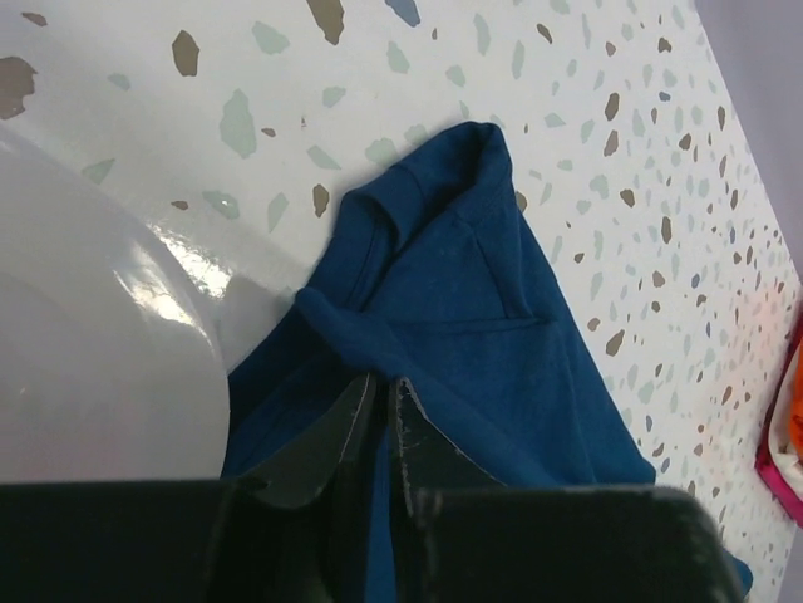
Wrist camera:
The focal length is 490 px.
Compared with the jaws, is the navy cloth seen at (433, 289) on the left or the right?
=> Relative to the gripper, the navy cloth seen at (433, 289) is on the right.
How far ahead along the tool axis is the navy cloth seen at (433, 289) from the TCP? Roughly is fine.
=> Looking down the gripper's axis, the fingertips are behind the navy cloth seen at (433, 289) by 7 cm.
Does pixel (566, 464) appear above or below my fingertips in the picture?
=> In the picture, pixel (566, 464) is below the fingertips.
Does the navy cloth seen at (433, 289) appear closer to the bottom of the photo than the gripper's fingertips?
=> No.
